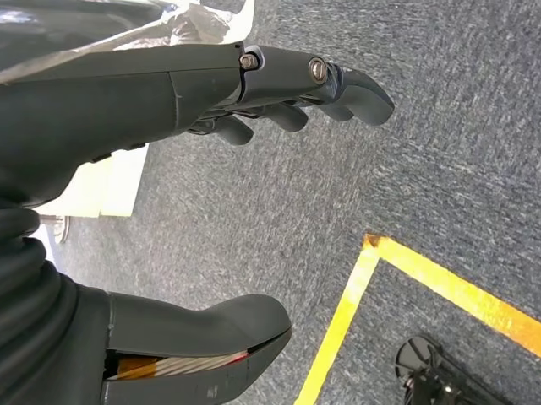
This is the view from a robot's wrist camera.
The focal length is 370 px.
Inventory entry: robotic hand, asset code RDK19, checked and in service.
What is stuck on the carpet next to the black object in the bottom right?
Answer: Yellow tape
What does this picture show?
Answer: A black robotic hand with its thumb and fingers spread is held above a grey carpet marked with yellow tape, with a black object near the bottom right corner.
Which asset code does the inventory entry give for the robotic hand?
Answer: RDK19
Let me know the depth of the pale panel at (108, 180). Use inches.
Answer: ~55.0 inches
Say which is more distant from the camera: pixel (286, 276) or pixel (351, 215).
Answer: Pixel (286, 276)
